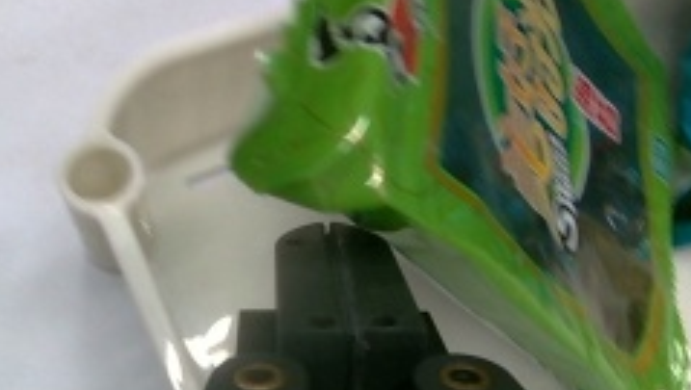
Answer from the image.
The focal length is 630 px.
Pick the nearer of the spot at (18, 356) and the spot at (270, 252).
the spot at (18, 356)
How far from the camera would you say the spot at (183, 85) is?
13.7 centimetres
is the spot at (446, 325) further away than 40 centimetres from cam
no
Need depth of the spot at (53, 163) from the camera.
15.1 centimetres
How far is the spot at (76, 67) from me, looking through this camera?
16.4 centimetres
distance from the spot at (183, 85) to the spot at (255, 56)?
2.0 centimetres
